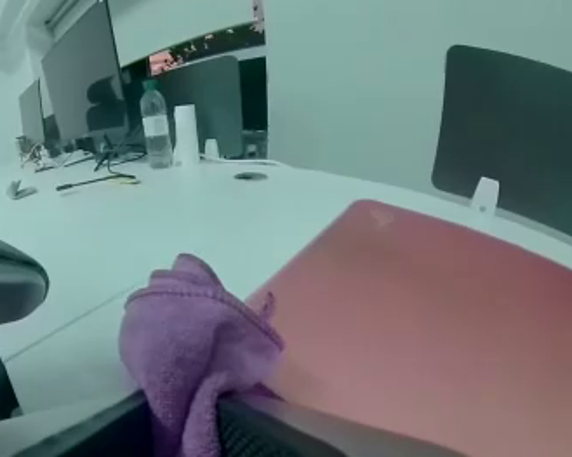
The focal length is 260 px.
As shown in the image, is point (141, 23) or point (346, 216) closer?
point (346, 216)

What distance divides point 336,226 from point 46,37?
7.493 feet

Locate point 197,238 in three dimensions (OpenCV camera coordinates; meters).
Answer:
(-0.096, 0.011, 0.278)

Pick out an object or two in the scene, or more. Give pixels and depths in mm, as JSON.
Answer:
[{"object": "cloth", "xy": [186, 404], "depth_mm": 80}]

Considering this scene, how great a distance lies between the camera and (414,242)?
30.9 centimetres

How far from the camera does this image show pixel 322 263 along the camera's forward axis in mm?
252

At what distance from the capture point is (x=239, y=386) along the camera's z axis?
0.307 feet

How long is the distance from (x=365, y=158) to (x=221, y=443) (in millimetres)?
783

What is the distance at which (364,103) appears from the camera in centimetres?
71.6

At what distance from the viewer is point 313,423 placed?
7.3cm

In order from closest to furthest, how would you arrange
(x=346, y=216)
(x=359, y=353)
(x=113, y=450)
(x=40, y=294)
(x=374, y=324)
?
(x=113, y=450), (x=40, y=294), (x=359, y=353), (x=374, y=324), (x=346, y=216)

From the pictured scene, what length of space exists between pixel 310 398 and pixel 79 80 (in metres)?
0.944

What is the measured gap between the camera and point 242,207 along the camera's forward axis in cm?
37.1

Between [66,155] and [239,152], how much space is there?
96.1 cm

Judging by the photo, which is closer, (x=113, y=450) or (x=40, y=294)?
(x=113, y=450)

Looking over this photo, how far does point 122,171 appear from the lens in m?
0.596

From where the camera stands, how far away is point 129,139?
0.618m

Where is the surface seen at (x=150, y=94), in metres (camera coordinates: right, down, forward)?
(-0.294, -0.328, 0.534)
